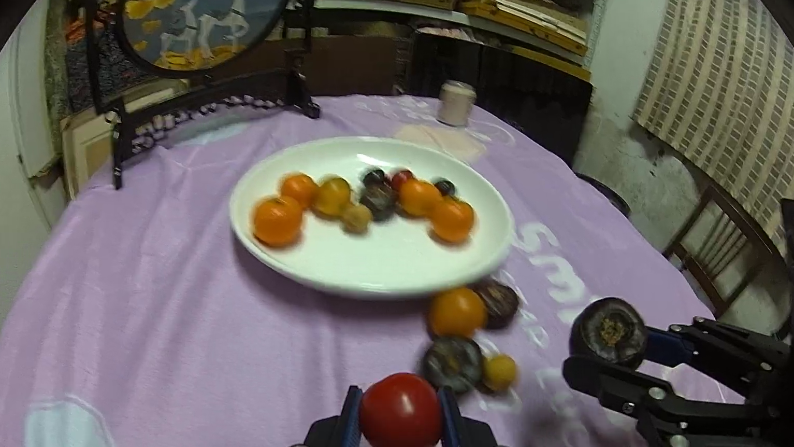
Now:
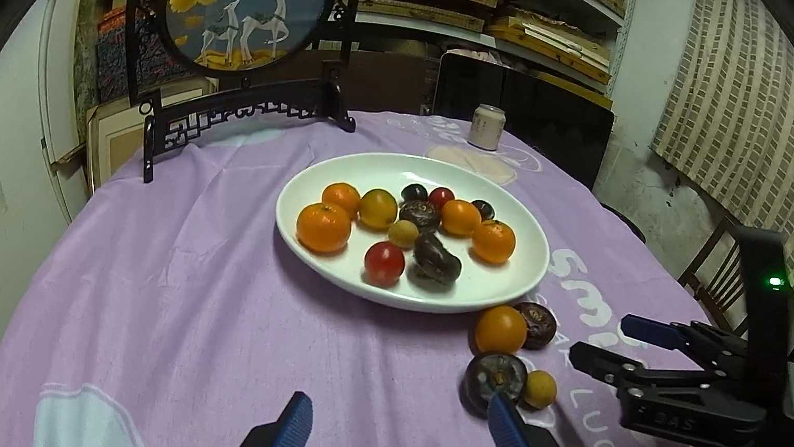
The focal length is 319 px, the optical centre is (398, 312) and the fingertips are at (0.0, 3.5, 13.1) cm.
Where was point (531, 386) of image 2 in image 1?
[489, 369]
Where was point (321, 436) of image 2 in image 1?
[275, 429]
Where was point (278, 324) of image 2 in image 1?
[235, 320]
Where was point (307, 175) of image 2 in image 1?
[265, 168]
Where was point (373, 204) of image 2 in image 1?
[328, 192]
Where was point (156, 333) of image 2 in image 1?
[125, 338]
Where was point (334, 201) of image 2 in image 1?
[287, 193]
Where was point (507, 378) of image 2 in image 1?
[461, 362]
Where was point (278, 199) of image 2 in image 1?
[233, 196]
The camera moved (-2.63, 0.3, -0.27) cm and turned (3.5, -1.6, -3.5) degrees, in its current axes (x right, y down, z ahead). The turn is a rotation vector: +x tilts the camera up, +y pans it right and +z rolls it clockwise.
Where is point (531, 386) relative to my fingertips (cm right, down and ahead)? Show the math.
In image 1: (489, 369)
Lens distortion: too large to triangulate
Depth ≈ 18.5 cm
Right of the camera ≈ 8.4 cm
Down from the camera ≈ 4.6 cm
From the fingertips = (right, down, depth) - fingertips = (8.4, 4.6, 18.5) - (0.0, 3.5, 13.1) = (8.4, 1.1, 5.4) cm
If I closed now, would that point be between the fingertips? no
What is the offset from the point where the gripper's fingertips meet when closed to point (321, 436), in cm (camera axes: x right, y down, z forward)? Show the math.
In image 1: (275, 429)
Lens distortion: too large to triangulate
Depth ≈ 16.0 cm
Right of the camera ≈ -4.2 cm
Down from the camera ≈ 6.7 cm
From the fingertips = (right, down, depth) - fingertips = (-4.2, 6.7, 16.0) - (0.0, 3.5, 13.1) = (-4.2, 3.2, 2.9) cm
If I closed now, would that point be between the fingertips? no
